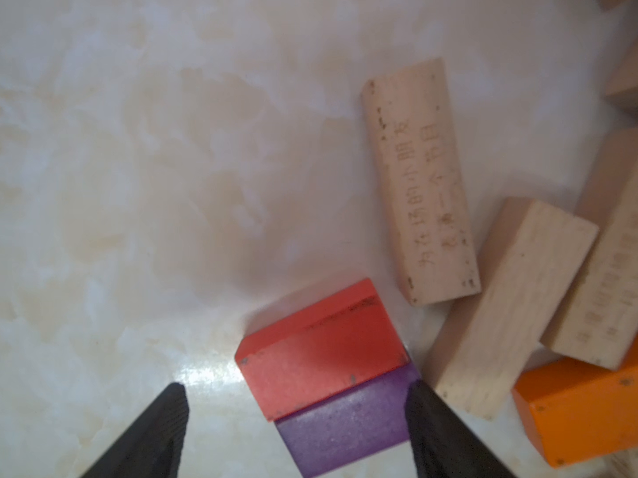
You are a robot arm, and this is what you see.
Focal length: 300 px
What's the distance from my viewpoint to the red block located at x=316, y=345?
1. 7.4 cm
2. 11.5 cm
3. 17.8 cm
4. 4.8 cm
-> 2
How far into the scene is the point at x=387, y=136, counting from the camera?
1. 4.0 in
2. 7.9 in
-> 1
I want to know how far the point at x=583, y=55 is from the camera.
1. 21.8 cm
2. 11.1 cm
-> 2
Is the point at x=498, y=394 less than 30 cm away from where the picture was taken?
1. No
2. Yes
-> 2
